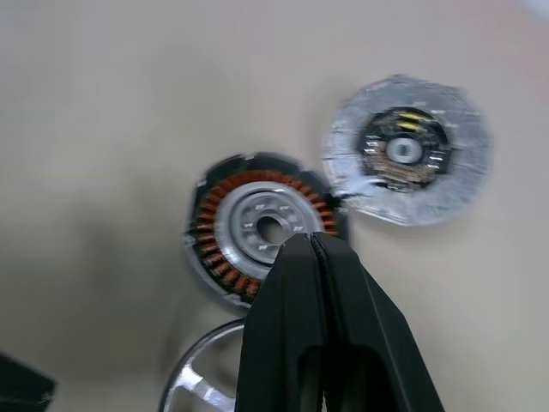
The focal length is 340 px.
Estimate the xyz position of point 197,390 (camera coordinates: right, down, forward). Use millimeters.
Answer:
(-32, 78, 142)

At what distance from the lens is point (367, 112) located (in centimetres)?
20.0

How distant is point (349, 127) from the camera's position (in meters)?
0.200

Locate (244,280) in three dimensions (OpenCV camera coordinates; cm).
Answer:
(-1.4, 3.5, 16.5)

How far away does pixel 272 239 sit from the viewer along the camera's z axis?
18.2cm

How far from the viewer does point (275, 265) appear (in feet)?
0.256

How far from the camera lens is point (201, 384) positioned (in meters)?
0.144

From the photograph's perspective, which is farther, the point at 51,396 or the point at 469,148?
the point at 469,148

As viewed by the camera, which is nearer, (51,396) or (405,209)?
(51,396)

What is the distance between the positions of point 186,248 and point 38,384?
75 millimetres

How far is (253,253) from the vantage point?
0.170 m

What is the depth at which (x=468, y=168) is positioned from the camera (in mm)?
185

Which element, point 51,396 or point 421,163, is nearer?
point 51,396

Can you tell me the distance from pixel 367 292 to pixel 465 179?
151 mm

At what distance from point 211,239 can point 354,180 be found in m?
0.087

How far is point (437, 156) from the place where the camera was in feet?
0.628

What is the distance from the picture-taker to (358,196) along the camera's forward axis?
191 millimetres

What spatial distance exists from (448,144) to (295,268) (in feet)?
0.521

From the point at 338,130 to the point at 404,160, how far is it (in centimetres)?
4.2

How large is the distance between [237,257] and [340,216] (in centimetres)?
6.4

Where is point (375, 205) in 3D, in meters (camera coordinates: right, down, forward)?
(0.057, -0.001, 0.190)
